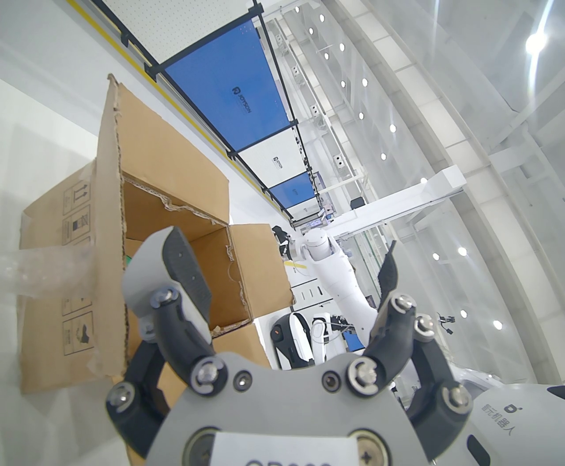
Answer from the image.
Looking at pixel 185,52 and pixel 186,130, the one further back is pixel 186,130.
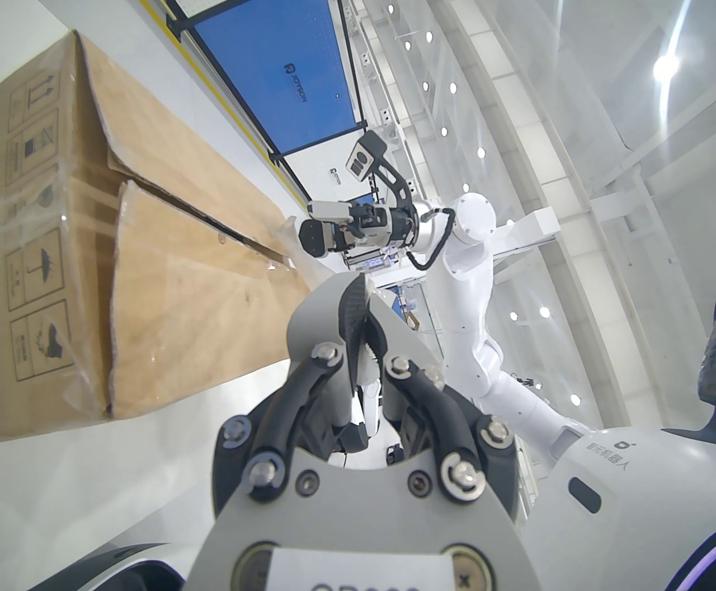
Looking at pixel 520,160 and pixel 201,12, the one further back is pixel 520,160.
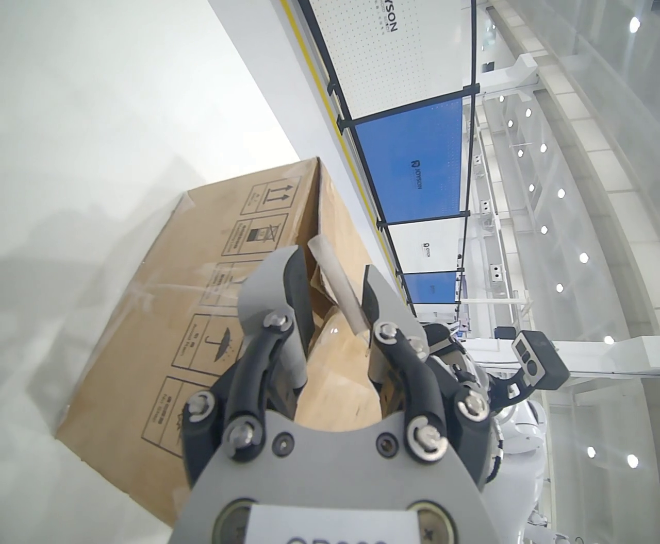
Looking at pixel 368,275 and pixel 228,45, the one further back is pixel 228,45.
